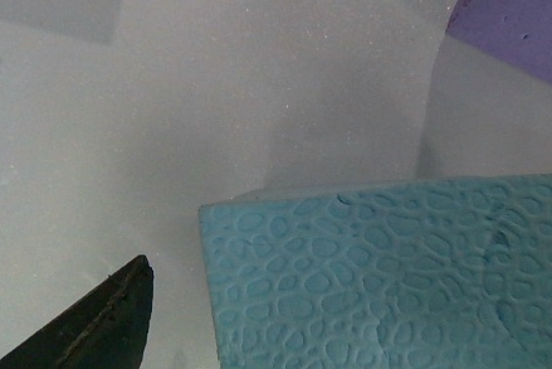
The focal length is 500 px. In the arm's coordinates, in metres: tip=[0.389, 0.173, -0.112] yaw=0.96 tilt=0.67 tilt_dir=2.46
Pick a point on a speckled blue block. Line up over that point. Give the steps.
Speckled blue block: pixel (394, 312)
Going straight down, the gripper lands at: (357, 278)
Gap right in the image ≈ 0.003 m
Gap up in the image ≈ -0.004 m
Image right, in the arm's axes = (cos(yaw), sin(yaw)) = (cos(0.96), sin(0.96)) = (0.574, 0.819)
Image up, in the arm's axes = (-sin(yaw), cos(yaw)) = (-0.819, 0.574)
Move = gap right · image right + gap up · image up = 0.003 · (0.574, 0.819) + (-0.004) · (-0.819, 0.574) = (0.005, 0.000) m
Goal = tip + move = (0.389, 0.173) + (0.005, 0.000) = (0.394, 0.173) m
Length of the move = √(0.005² + 0.000²) = 0.005 m
Lined up to begin with (within 0.02 m)? 0.005 < 0.02, so yes
